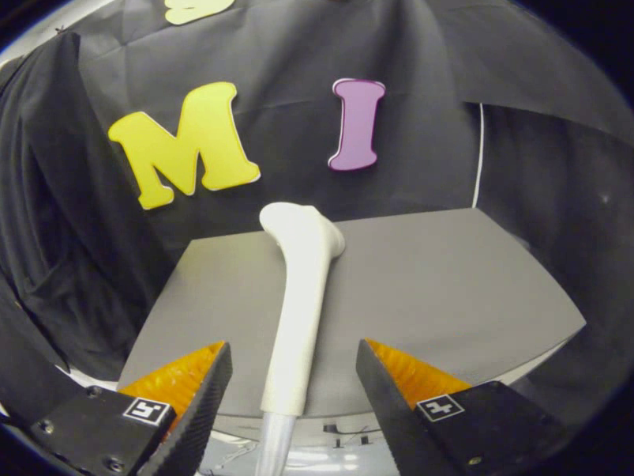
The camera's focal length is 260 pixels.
What's the z-distance of the white garment steamer seen at (295, 313) from the camera?
A: 21 centimetres
B: 85 centimetres
C: 33 centimetres
D: 53 centimetres
A
Can you tell me which is farther away, the spot at pixel (173, 167) or the grey table seen at (455, 290)?
A: the grey table seen at (455, 290)
B: the spot at pixel (173, 167)
B
How far back from the lens is the spot at pixel (326, 122)?
A: 33 centimetres
B: 178 centimetres
C: 102 centimetres
D: 58 centimetres
D
Where along the depth axis is the spot at pixel (306, 232), counting from the camera?
A: 29 centimetres
B: 14 centimetres
C: 7 centimetres
D: 3 centimetres
A
How far away does the spot at pixel (169, 92) sit from the point where this was shot?
A: 96 centimetres
B: 44 centimetres
B
How much farther away does the spot at pixel (496, 299) sit than the spot at pixel (380, 364)?
A: 29 centimetres
B: 13 centimetres
C: 20 centimetres
D: 9 centimetres
B
